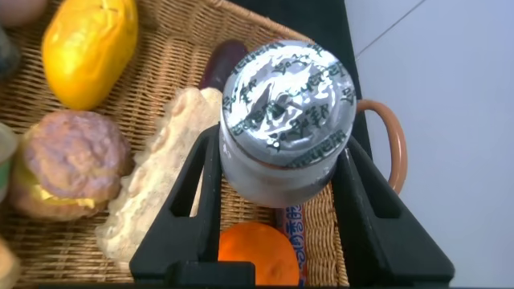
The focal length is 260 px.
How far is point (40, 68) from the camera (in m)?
0.230
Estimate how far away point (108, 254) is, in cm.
17.6
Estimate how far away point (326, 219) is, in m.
0.247
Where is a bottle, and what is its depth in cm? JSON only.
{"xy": [290, 105], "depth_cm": 7.4}
